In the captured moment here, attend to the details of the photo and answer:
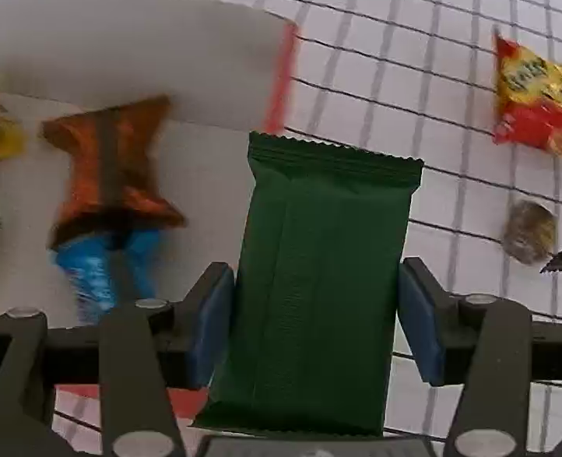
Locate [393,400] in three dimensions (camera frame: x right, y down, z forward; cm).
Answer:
(6.4, 10.2, 32.7)

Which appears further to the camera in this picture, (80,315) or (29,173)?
(29,173)

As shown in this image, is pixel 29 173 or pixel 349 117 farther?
pixel 349 117

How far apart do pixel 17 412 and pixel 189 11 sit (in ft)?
0.974

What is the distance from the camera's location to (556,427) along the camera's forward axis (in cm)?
32.1

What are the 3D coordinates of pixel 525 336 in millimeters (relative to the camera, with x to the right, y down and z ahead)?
(38, 18, 87)

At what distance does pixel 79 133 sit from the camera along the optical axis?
330 mm

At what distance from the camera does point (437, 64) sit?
18.01 inches

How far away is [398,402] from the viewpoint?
32.7cm

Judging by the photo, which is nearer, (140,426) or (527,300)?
(140,426)

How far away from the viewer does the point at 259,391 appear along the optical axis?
123 millimetres

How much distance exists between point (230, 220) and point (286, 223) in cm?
23.5

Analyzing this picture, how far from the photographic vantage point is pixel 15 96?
1.308ft

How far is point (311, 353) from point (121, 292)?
19.6 cm

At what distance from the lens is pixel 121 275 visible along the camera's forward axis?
11.91 inches

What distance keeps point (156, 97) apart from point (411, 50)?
22.2 centimetres

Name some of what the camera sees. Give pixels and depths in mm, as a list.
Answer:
- small brown candy [530,230]: 358 mm
- red bag [542,102]: 376 mm
- blue packet [104,266]: 304 mm

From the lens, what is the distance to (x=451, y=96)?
44.2 cm
